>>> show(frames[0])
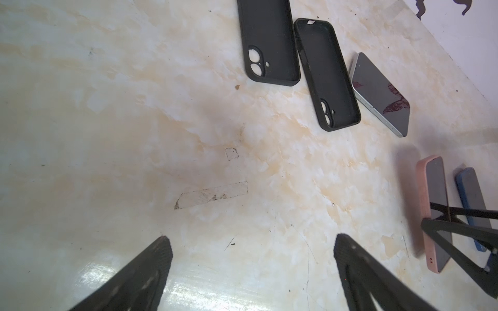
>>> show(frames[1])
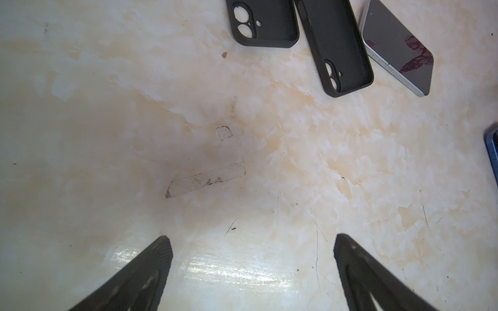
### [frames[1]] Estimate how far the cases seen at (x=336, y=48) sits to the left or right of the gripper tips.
About 10.4 centimetres right, I think.

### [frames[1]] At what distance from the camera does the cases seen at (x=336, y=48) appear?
About 20.9 centimetres from the camera.

